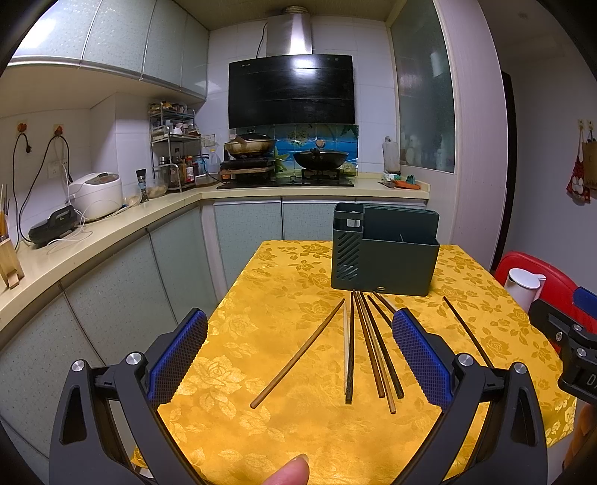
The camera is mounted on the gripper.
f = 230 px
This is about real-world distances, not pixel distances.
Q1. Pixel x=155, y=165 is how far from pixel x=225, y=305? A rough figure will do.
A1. 49 inches

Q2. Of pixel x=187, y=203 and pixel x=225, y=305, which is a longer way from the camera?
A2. Pixel x=187, y=203

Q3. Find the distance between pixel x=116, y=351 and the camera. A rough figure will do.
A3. 20 inches

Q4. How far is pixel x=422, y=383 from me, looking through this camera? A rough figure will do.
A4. 3 inches

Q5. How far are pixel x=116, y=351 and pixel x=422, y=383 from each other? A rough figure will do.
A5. 32 inches

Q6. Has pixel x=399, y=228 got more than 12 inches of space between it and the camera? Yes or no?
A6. Yes

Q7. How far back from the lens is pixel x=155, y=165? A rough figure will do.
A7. 46 inches

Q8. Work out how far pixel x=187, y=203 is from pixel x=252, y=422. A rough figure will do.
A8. 40 inches

